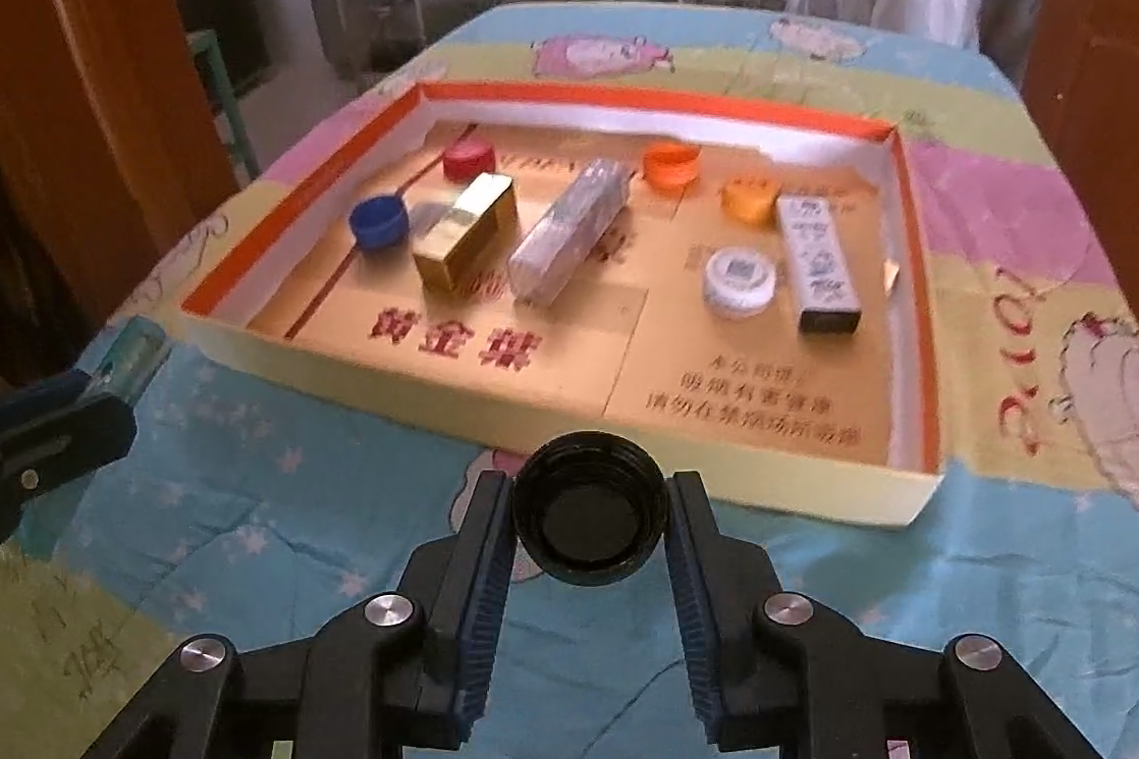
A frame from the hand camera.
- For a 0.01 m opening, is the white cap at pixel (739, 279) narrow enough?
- no
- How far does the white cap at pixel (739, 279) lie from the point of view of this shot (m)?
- 0.243 m
